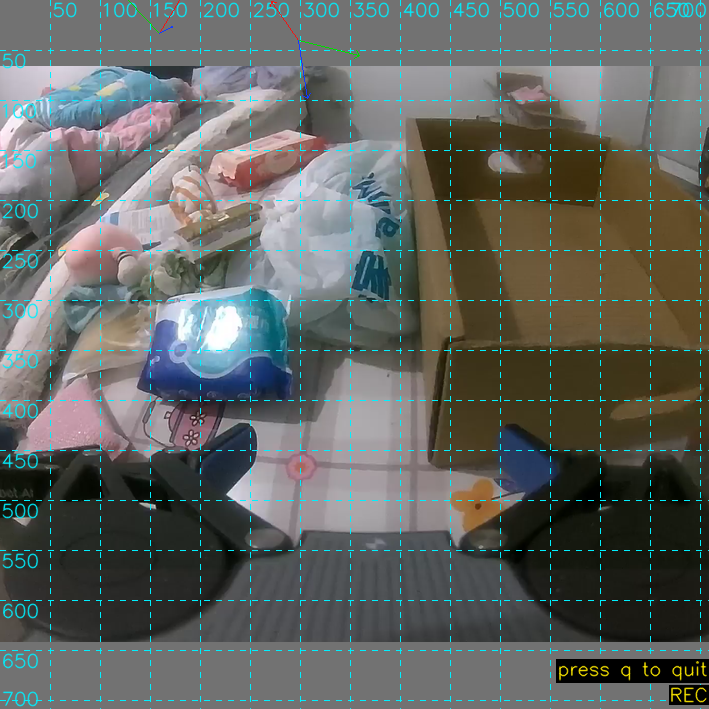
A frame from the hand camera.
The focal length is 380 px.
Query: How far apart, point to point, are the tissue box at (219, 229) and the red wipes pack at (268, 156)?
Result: 13.6 inches
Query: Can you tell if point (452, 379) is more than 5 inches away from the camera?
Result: yep
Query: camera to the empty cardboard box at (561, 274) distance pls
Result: 14.6 inches
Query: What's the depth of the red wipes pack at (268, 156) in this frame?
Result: 22.3 inches
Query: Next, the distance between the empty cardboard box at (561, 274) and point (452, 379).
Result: 11.0 inches
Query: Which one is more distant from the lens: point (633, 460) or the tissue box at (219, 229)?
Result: the tissue box at (219, 229)
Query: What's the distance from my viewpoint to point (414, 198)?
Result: 12.0 inches
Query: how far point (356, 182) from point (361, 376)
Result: 6.7 inches
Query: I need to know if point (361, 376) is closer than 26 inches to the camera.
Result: yep
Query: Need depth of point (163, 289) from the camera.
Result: 12.8 inches
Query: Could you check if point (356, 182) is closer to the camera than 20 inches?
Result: yep
